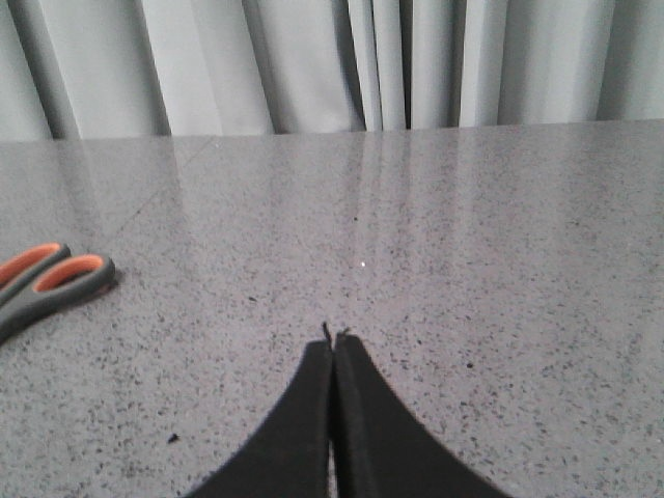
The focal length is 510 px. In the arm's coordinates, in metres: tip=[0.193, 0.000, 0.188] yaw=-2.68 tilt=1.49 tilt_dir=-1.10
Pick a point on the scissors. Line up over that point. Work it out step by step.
Scissors: at (43, 280)
Where the gripper would land: below the picture
Gap right in the picture ≈ -0.178 m
Gap up in the picture ≈ 0.176 m
Picture right, in the arm's axes = (cos(yaw), sin(yaw)) = (cos(-2.68), sin(-2.68)) = (-0.895, -0.445)
Picture up, in the arm's axes = (-sin(yaw), cos(yaw)) = (0.445, -0.895)
Move = gap right × picture right + gap up × picture up = -0.178 × (-0.895, -0.445) + 0.176 × (0.445, -0.895) = (0.238, -0.078) m
Target = tip + move = (0.193, 0.000) + (0.238, -0.078) = (0.431, -0.078) m
Distance to move = √(0.238² + (-0.078)²) = 0.250 m
Lined up before moving (within 0.02 m)? 0.250 ≥ 0.02, so no
